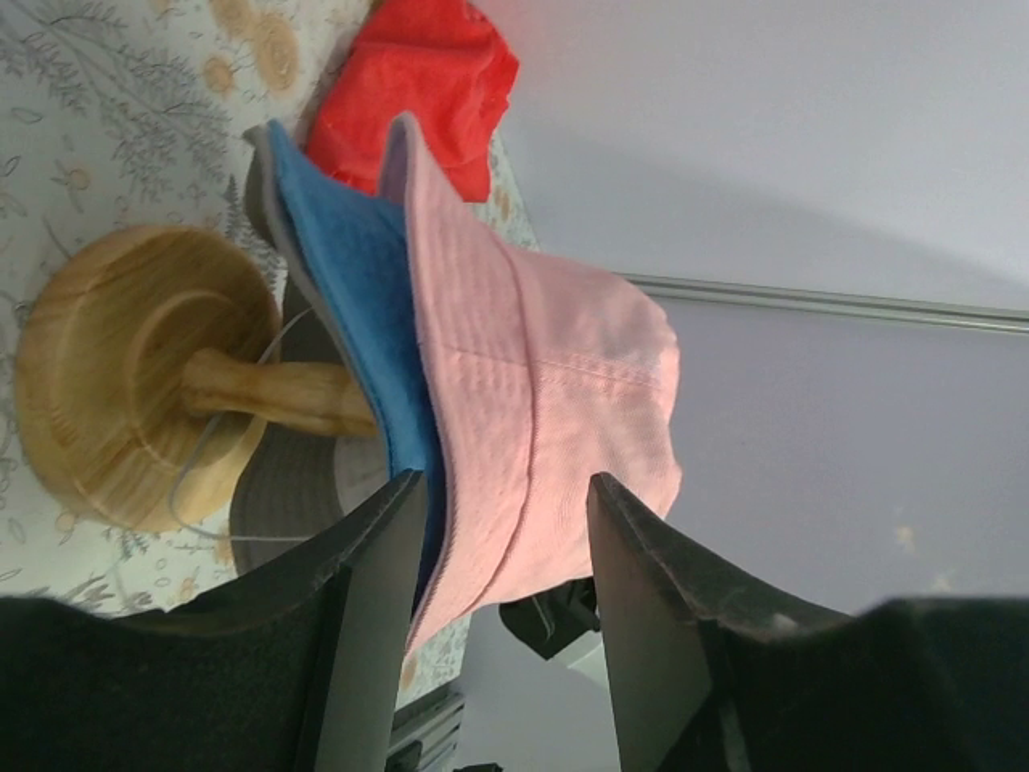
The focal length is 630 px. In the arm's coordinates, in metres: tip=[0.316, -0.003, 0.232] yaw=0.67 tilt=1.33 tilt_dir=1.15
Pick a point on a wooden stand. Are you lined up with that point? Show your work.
Wooden stand: pixel (145, 336)
Where the gripper would land, going straight down: left of the picture
Gap right in the picture: about 0.089 m
Gap up in the picture: about -0.012 m
Picture right, in the arm's axes = (cos(yaw), sin(yaw)) = (cos(0.67), sin(0.67)) = (0.784, 0.621)
Picture up, in the arm's axes = (-sin(yaw), cos(yaw)) = (-0.621, 0.784)
Move = gap right * picture right + gap up * picture up = 0.089 * (0.784, 0.621) + (-0.012) * (-0.621, 0.784) = (0.077, 0.046) m
Goal = tip + move = (0.316, -0.003) + (0.077, 0.046) = (0.393, 0.043) m
Length of the move = sqrt(0.077^2 + 0.046^2) = 0.090 m
Lined up (within 0.02 m)? 0.090 >= 0.02, so no
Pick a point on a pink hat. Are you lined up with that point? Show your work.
Pink hat: pixel (552, 361)
Where the gripper would land, going straight down: left of the picture
Gap right in the picture: about 0.067 m
Gap up in the picture: about 0.004 m
Picture right, in the arm's axes = (cos(yaw), sin(yaw)) = (cos(0.67), sin(0.67)) = (0.784, 0.621)
Picture up, in the arm's axes = (-sin(yaw), cos(yaw)) = (-0.621, 0.784)
Move = gap right * picture right + gap up * picture up = 0.067 * (0.784, 0.621) + 0.004 * (-0.621, 0.784) = (0.050, 0.045) m
Goal = tip + move = (0.316, -0.003) + (0.050, 0.045) = (0.366, 0.042) m
Length of the move = sqrt(0.050^2 + 0.045^2) = 0.067 m
Lined up (within 0.02 m)? 0.067 >= 0.02, so no
